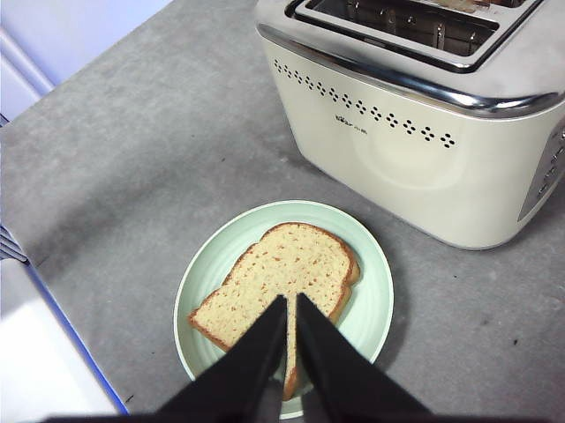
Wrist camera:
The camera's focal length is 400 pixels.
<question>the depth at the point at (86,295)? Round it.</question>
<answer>Around 44cm</answer>
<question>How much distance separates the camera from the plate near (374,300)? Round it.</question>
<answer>Around 35cm</answer>
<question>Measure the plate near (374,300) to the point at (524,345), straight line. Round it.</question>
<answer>Around 12cm</answer>
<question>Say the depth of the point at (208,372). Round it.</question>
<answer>Around 8cm</answer>
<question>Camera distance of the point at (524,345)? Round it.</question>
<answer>Around 31cm</answer>
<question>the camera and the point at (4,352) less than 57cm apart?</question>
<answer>Yes</answer>
